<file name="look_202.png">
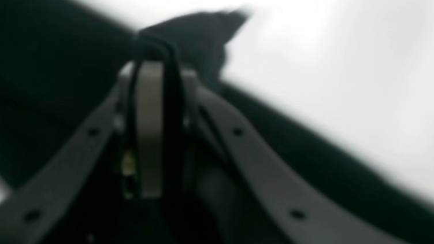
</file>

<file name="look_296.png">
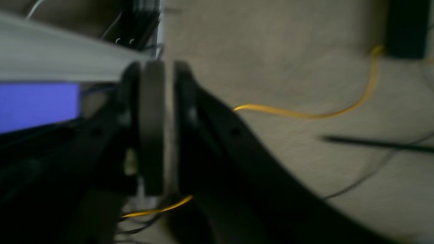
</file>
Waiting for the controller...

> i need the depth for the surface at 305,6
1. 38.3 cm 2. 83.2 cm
2. 83.2 cm
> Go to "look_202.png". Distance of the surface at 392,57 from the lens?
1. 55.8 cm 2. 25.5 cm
2. 25.5 cm
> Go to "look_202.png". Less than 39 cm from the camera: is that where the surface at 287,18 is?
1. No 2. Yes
2. Yes
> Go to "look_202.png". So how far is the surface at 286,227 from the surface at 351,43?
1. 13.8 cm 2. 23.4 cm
2. 23.4 cm
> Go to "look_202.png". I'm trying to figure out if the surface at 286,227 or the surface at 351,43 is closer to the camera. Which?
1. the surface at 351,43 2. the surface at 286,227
2. the surface at 286,227
